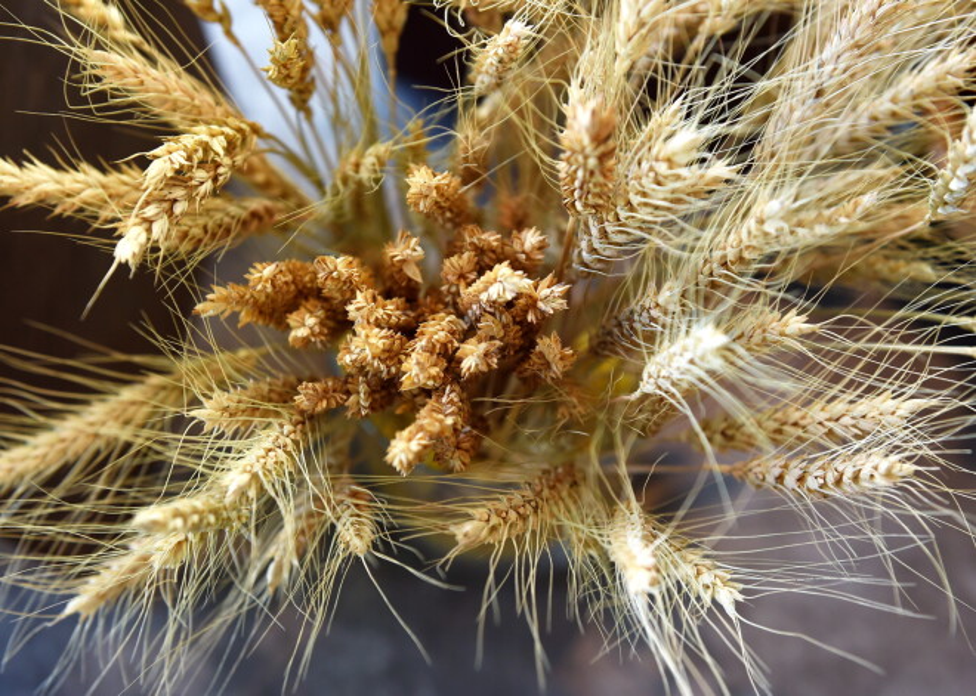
Need the camera-distance difference: the spot at pixel (83, 278) minus the spot at pixel (664, 303). Measure in centimeters.
11.7
Need the camera-distance difference: the bearded barley ear at pixel (817, 421) minus the spot at pixel (645, 216). Measure in centimeters.
4.7
At what distance from the camera does the spot at pixel (862, 34) appear? Measure in centimeters.
31.4
Between the bearded barley ear at pixel (817, 421) and the spot at pixel (83, 278), how far is it? Measure in centimeters.
32.3
What distance separates the spot at pixel (664, 303) from the spot at pixel (862, 34)? Measure in centimeters.
11.1
